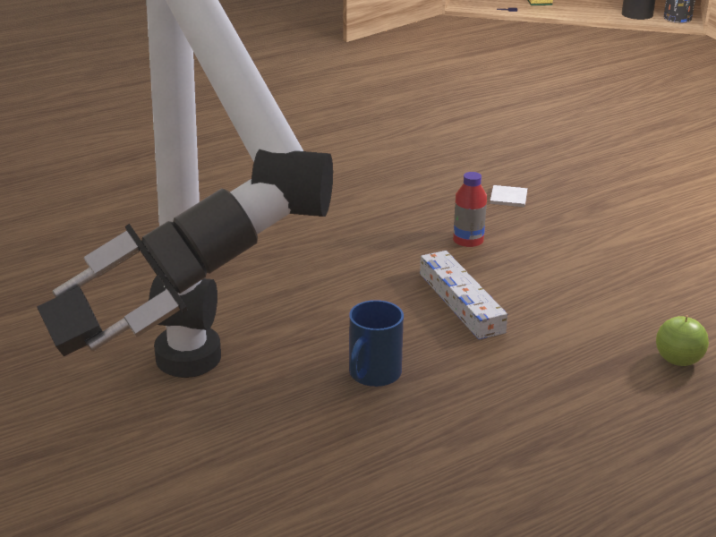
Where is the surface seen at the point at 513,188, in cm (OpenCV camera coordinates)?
(29.4, -15.2, 206.2)

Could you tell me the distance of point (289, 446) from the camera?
143.0cm

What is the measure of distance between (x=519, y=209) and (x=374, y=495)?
0.807 metres

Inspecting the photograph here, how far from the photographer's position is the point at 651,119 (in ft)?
7.764

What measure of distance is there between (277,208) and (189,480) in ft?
1.299

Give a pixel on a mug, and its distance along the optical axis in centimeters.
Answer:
[375, 345], 150.6 centimeters

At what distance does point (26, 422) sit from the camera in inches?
57.80

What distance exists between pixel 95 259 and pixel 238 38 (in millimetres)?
315

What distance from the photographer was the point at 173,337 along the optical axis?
154.6cm

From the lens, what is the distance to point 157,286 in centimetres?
151.7

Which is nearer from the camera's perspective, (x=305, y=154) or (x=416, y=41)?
(x=305, y=154)

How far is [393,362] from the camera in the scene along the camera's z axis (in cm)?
153.2

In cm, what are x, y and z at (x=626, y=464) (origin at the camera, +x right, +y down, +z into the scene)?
(34.5, 25.2, 140.4)

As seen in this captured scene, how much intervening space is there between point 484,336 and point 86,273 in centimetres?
68.3

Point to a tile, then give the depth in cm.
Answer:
[508,196], 203.3 cm

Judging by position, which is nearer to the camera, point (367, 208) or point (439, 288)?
point (439, 288)

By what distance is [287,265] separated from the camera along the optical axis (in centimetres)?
182.7

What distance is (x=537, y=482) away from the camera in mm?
1373

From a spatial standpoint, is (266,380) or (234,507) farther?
(266,380)
